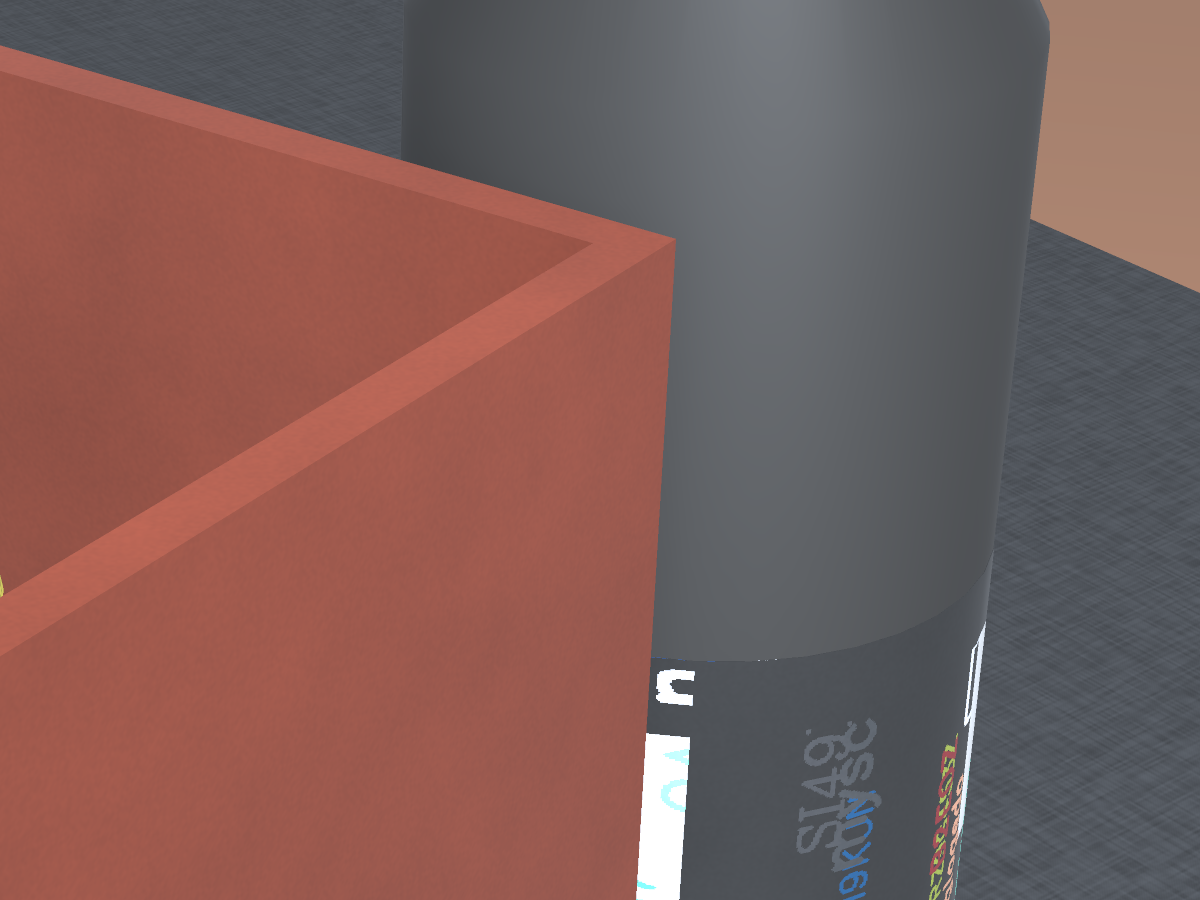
Input: How far off is the point at (611, 829) from whoever took this picture?
Output: 451 millimeters
Input: From this vantage point, how far off is the point at (12, 571)?
Output: 496 millimeters
Input: Estimate the camera's range to the point at (389, 607).
Output: 384 millimeters
Input: What is the distance between the camera and the point at (694, 139)?
Output: 422 millimeters
Input: What's the depth to the point at (686, 409)?
Output: 439 millimeters
